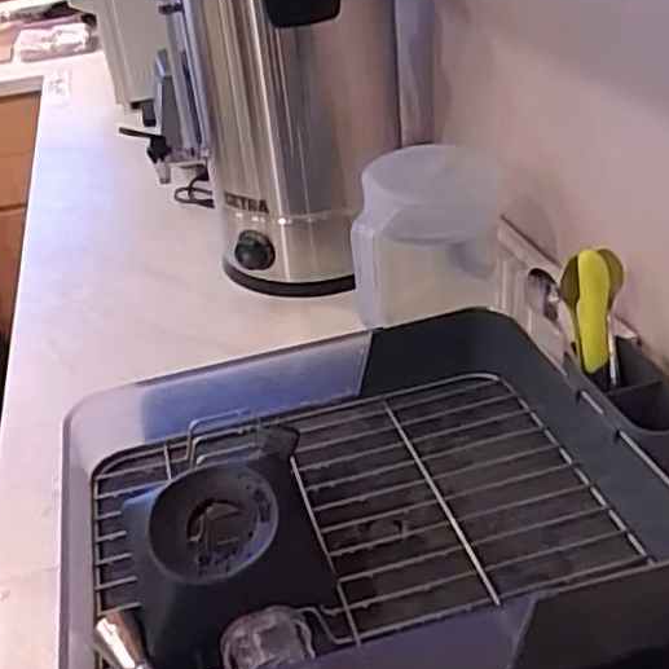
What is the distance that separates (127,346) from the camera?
100.2cm

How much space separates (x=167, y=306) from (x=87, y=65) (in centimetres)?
153.9

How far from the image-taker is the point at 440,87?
3.388ft

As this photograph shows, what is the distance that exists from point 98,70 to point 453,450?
1948mm

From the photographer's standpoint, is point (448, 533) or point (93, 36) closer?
point (448, 533)

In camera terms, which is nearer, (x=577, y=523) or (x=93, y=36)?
(x=577, y=523)

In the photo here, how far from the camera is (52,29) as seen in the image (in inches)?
85.77

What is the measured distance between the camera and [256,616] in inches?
20.95

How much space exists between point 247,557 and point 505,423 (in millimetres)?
294

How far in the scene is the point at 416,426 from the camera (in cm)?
74.8

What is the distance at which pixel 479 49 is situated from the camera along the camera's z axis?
0.984 m

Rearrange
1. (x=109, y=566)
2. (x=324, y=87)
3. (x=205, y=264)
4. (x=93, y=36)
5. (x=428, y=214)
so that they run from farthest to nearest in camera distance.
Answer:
(x=93, y=36) → (x=205, y=264) → (x=324, y=87) → (x=428, y=214) → (x=109, y=566)

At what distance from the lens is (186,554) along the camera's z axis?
0.556m

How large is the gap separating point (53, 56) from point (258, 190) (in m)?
1.363

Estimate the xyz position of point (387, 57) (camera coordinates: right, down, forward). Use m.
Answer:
(0.066, -0.351, 0.997)

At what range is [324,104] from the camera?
3.096ft

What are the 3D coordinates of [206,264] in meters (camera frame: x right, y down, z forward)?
(-0.180, -0.098, 1.100)

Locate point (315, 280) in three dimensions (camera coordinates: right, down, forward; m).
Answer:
(-0.026, -0.070, 1.014)

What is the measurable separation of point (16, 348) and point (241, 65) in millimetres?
450

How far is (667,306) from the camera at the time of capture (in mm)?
688

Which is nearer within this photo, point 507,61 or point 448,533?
point 448,533

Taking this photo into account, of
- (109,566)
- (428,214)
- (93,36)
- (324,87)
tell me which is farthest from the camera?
(93,36)

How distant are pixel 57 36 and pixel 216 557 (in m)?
2.030
